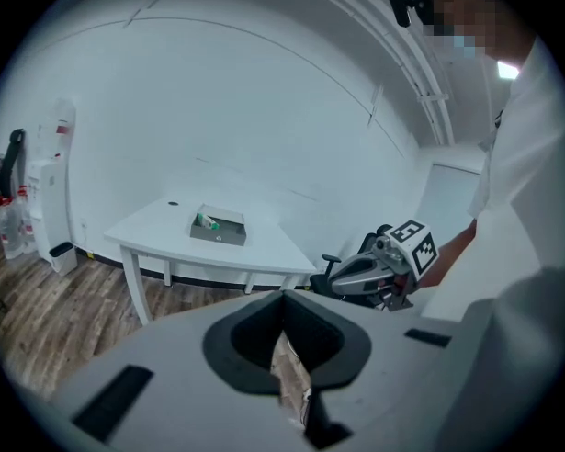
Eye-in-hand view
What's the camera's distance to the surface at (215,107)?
674 millimeters
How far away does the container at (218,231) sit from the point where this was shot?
536 millimeters
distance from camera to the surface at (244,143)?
826 millimeters
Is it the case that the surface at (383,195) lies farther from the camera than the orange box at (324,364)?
not found
